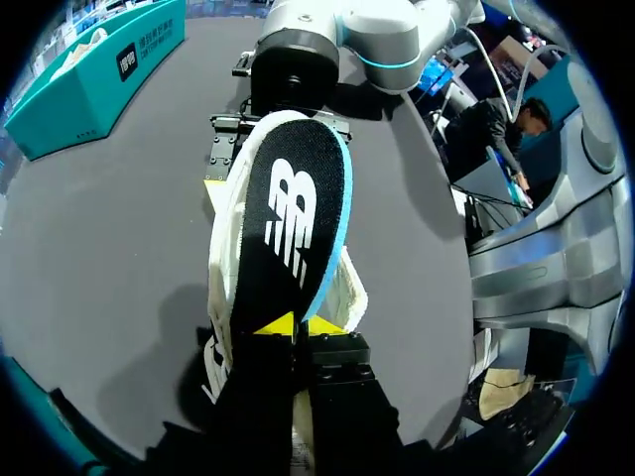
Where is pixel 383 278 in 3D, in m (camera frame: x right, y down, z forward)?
(0.087, 0.049, 0.237)

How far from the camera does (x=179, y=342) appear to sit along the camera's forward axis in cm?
15.1

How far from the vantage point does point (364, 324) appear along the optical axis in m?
0.21

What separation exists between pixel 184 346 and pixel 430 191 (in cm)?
40.8

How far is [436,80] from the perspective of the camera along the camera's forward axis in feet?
4.82

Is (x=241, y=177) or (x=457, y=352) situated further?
(x=457, y=352)

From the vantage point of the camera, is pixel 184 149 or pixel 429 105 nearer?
pixel 184 149

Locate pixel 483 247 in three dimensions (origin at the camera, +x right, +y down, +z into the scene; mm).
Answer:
(602, 35, 546)

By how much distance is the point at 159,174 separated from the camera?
18.7cm

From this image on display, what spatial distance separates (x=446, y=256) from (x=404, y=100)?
393 millimetres

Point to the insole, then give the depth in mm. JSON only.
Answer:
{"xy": [293, 208], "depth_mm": 96}

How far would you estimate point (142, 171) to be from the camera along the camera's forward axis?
179 millimetres

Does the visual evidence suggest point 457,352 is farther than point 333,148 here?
Yes

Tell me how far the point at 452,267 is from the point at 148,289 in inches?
16.27

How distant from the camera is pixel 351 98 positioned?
32.9 cm

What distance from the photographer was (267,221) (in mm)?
102

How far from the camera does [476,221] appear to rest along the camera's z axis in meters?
0.71

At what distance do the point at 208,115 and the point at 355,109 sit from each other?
246 millimetres
